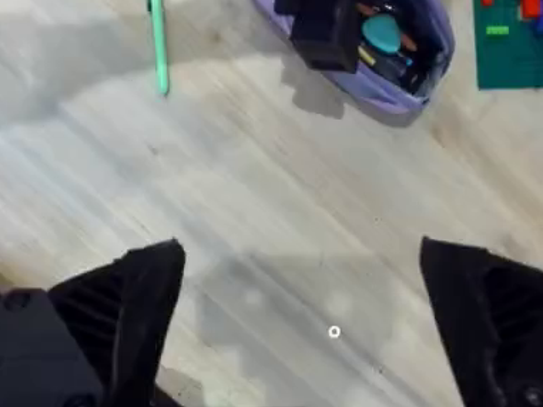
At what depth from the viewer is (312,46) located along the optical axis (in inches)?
14.83

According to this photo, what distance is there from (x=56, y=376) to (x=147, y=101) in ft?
1.432

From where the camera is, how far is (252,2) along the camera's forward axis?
539 millimetres

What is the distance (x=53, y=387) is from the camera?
117 millimetres

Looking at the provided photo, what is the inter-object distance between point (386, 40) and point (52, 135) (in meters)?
0.338

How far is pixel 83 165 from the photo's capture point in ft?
1.701

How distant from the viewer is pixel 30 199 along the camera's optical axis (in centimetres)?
51.3

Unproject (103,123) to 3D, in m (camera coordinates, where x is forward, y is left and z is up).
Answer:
(0.522, 0.164, 0.079)

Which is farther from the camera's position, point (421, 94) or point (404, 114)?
point (404, 114)

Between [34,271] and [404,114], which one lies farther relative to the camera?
[404,114]

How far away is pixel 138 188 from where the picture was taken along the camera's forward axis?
0.523 meters

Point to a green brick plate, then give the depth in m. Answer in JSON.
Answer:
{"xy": [539, 41], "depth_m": 0.563}

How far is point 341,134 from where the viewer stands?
54.4 centimetres

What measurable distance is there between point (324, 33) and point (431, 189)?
25.2cm

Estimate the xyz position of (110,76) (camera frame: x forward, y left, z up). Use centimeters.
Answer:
(52.4, 15.7, 12.5)

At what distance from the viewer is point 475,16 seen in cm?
55.9

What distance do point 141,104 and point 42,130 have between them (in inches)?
3.82
